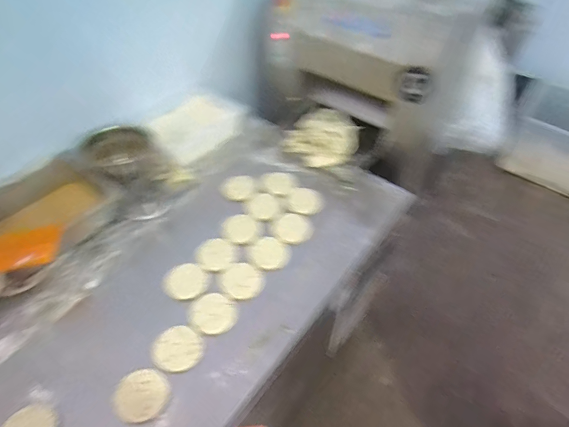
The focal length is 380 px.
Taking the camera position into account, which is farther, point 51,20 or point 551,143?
point 551,143

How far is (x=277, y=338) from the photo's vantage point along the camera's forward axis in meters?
0.818

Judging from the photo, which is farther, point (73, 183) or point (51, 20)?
point (73, 183)

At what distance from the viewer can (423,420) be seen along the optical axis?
150.7 centimetres

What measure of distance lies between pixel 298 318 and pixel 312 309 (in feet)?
0.129

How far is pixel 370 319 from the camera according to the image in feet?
6.235

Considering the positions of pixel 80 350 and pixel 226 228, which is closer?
pixel 80 350

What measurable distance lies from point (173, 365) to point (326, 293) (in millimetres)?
364

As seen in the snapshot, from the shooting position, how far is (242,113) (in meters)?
1.240

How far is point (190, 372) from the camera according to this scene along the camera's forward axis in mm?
763

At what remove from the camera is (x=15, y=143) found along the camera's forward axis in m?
0.785

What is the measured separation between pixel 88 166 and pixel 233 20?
0.594m

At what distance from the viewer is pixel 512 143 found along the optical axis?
7.602 ft

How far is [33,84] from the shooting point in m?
0.629

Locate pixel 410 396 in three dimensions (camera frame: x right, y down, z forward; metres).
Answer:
(0.531, 0.771, 1.595)

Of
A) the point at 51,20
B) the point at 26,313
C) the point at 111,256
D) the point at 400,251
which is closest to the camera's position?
the point at 51,20

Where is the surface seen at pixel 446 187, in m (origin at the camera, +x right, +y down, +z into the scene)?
(0.927, -0.150, 2.173)

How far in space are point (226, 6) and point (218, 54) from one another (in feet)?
0.462

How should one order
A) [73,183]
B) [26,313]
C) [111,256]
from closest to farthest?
[26,313] < [111,256] < [73,183]

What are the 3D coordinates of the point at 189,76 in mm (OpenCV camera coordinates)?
(-279, -402, 1114)

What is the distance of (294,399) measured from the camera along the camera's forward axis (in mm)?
1195

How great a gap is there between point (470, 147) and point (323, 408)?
3.897 ft

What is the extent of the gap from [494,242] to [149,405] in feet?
5.970
